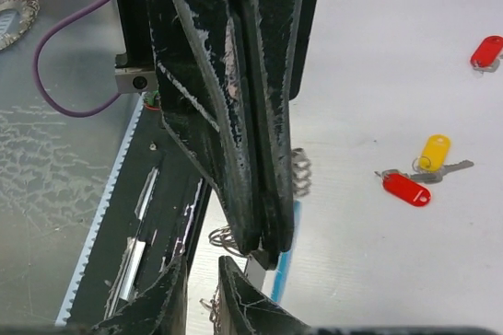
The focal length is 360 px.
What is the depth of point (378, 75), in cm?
43.7
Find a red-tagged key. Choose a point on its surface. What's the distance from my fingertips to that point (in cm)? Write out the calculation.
Where the fingertips would meet: pixel (203, 262), depth ≈ 14.9 cm
Red-tagged key: pixel (397, 184), depth ≈ 37.3 cm
Forward = object depth - fingertip depth = 37.3 - 14.9 = 22.4 cm
Right of the fingertips ≈ 19.9 cm
Down from the fingertips ≈ -5.6 cm
Distance = √(forward² + right² + down²) = √(22.4² + 19.9² + (-5.6)²) = 30.5 cm
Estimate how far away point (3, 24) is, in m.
0.676
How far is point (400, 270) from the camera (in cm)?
34.5
